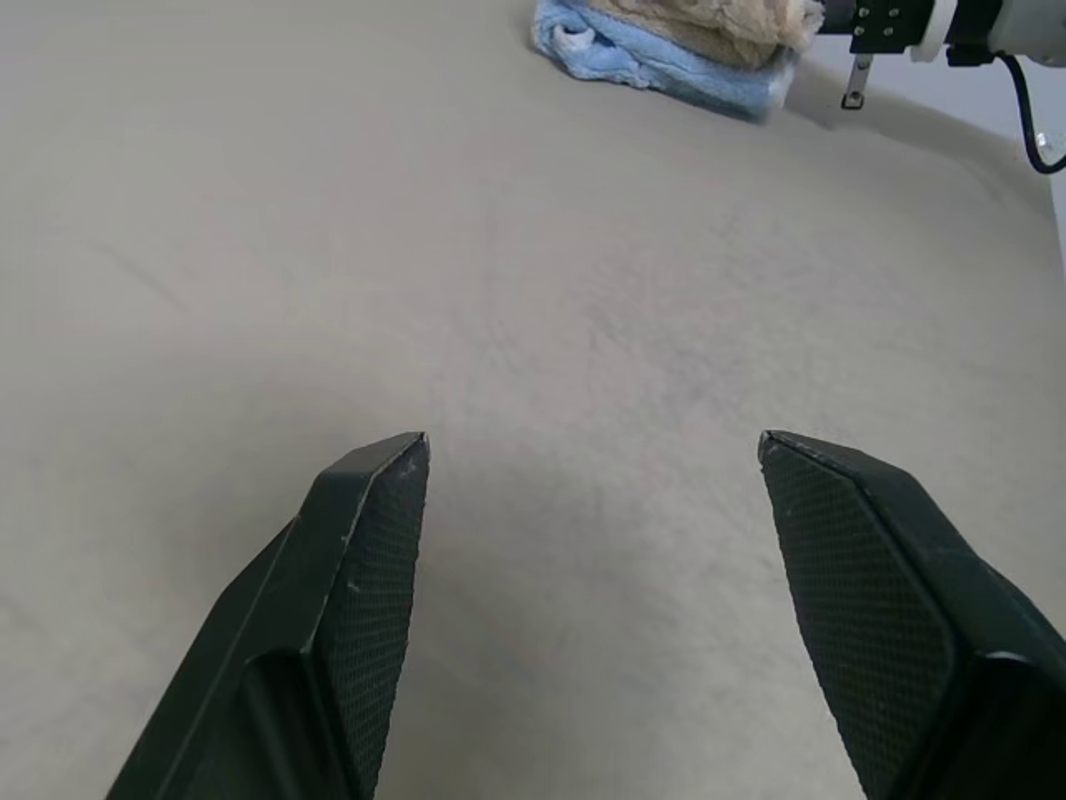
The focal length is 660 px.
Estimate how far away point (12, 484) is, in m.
0.14
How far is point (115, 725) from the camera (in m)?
0.12
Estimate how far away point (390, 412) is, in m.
0.18
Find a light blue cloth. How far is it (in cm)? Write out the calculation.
Pixel: (593, 45)
Edges: (533, 28), (786, 88)
Size in pixels = sqrt((786 - 533)^2 + (88 - 28)^2) = 260 px
Actual size ≈ 15.6 cm
Depth = focal length * actual size / size in pixels = 660 * 15.6 / 260 = 39.6 cm
